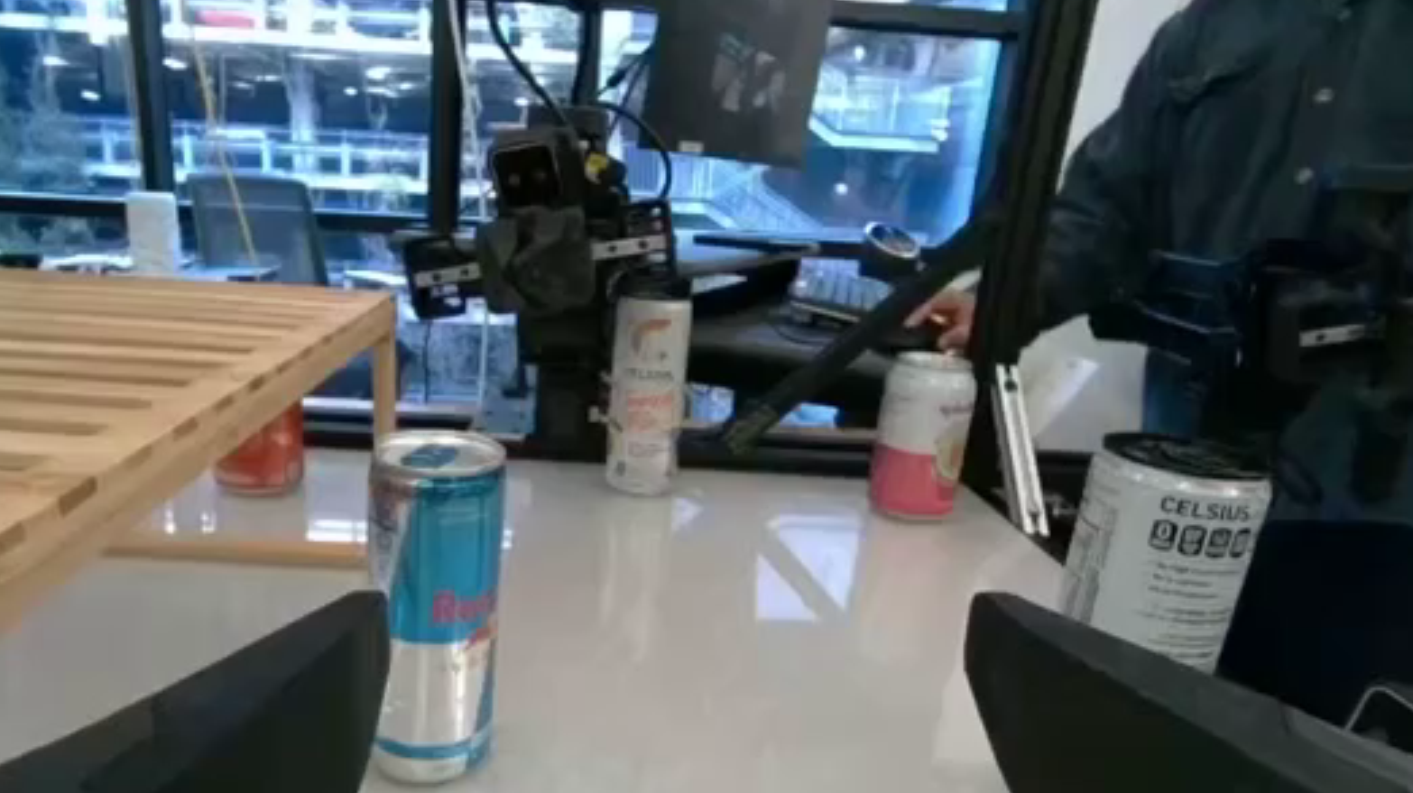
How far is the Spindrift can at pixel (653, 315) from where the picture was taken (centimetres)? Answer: I'd say 64.4 centimetres.
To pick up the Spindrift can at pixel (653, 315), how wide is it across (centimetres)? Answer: Just about 5.4 centimetres.
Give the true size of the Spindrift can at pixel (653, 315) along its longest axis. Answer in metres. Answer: Maybe 0.159 metres.
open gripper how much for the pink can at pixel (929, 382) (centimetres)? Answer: 6.5 centimetres or so.
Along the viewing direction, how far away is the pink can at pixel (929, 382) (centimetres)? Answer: 65.0 centimetres, roughly.
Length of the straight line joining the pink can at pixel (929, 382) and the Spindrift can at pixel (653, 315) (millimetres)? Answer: My estimate is 211 millimetres.
